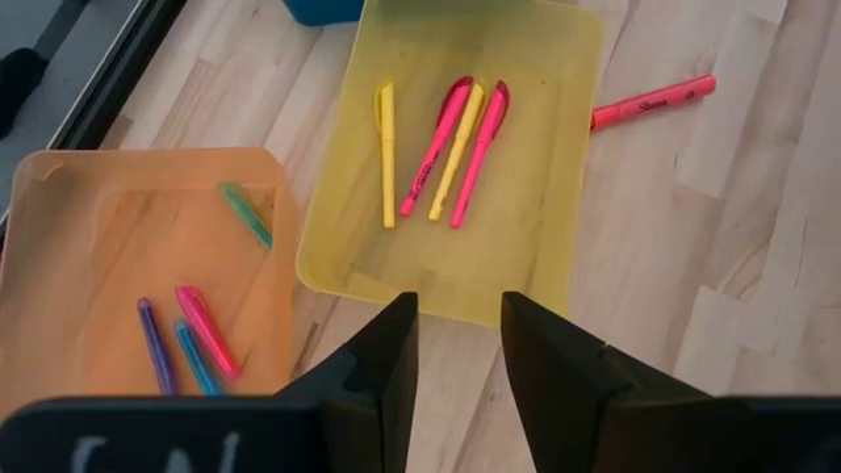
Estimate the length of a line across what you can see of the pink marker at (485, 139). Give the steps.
Physical size ≈ 13.6 cm
Opposite edges: (452, 226), (506, 85)
Size in the image = sqrt((506 - 452)^2 + (226 - 85)^2) = 151 px
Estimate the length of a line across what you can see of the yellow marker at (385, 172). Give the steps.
Physical size ≈ 12.6 cm
Opposite edges: (384, 87), (387, 228)
Size in the image = sqrt((387 - 384)^2 + (228 - 87)^2) = 141 px
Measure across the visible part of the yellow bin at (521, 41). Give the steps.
Physical size ≈ 22.1 cm
Opposite edges: (331, 139), (582, 172)
Size in the image = sqrt((582 - 331)^2 + (172 - 139)^2) = 253 px
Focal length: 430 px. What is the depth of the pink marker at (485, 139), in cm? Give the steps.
Depth = focal length * physical size / size in the image = 430 * 13.6 / 151 = 38.7 cm
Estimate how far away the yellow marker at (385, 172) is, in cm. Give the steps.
Depth = focal length * physical size / size in the image = 430 * 12.6 / 141 = 38.4 cm
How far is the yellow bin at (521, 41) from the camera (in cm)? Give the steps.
Depth = focal length * physical size / size in the image = 430 * 22.1 / 253 = 37.6 cm
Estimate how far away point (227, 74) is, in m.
0.39
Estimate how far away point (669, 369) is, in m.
0.35
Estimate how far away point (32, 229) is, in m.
0.31
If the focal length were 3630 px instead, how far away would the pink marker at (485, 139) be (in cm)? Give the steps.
Depth = focal length * physical size / size in the image = 3630 * 13.6 / 151 = 326.9 cm
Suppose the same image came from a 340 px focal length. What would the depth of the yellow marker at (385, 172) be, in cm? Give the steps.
Depth = focal length * physical size / size in the image = 340 * 12.6 / 141 = 30.4 cm
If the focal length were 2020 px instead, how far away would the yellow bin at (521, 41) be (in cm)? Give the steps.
Depth = focal length * physical size / size in the image = 2020 * 22.1 / 253 = 176.5 cm
